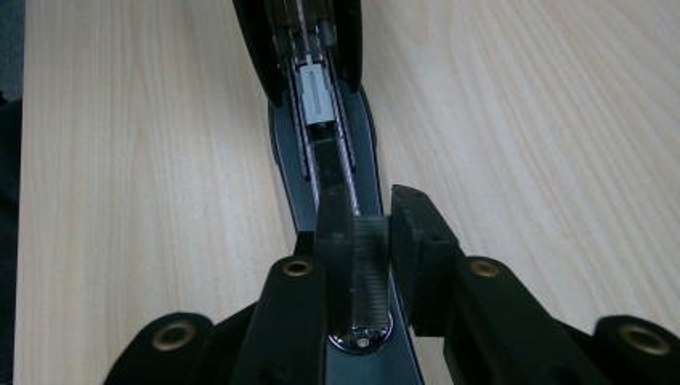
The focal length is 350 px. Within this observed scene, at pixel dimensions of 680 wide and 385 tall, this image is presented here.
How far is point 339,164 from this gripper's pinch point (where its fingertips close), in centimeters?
4.4

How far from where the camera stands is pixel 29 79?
21.0 centimetres

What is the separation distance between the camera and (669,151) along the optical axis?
180 millimetres

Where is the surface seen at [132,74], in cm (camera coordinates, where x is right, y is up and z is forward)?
(-12.5, 7.1, 20.8)

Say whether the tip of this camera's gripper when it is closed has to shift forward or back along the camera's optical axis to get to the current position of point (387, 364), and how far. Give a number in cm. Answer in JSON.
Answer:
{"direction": "forward", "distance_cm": 3.0}

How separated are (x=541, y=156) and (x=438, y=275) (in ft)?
0.469

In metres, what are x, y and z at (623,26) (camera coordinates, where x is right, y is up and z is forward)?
(0.167, 0.098, 0.204)

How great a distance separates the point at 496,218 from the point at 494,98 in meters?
0.069

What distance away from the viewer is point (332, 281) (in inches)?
2.90

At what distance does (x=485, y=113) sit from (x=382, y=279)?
0.136 meters

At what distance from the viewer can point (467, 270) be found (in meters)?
0.069

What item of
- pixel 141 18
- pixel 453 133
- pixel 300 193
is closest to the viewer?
pixel 300 193

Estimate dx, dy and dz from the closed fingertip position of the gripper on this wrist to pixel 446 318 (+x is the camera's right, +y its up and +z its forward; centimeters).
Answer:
(1.4, -2.1, -3.7)

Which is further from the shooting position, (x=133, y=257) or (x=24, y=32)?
(x=24, y=32)

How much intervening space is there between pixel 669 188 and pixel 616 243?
1.66 inches

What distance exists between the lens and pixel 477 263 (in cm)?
7.2

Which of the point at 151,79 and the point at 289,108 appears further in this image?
the point at 151,79

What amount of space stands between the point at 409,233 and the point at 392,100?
132 millimetres

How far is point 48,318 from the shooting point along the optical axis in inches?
6.63

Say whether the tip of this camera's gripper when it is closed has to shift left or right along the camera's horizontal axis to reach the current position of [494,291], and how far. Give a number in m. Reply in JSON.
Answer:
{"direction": "right", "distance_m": 0.019}

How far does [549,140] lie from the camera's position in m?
0.185

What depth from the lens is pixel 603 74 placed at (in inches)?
7.69

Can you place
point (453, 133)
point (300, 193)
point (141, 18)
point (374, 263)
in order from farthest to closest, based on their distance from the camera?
point (141, 18) > point (453, 133) > point (300, 193) > point (374, 263)

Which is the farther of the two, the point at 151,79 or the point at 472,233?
the point at 151,79

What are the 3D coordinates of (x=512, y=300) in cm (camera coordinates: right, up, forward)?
(3.0, -1.9, 6.0)

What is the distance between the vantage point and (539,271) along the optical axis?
16.5 cm

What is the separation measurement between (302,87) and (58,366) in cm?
17.2
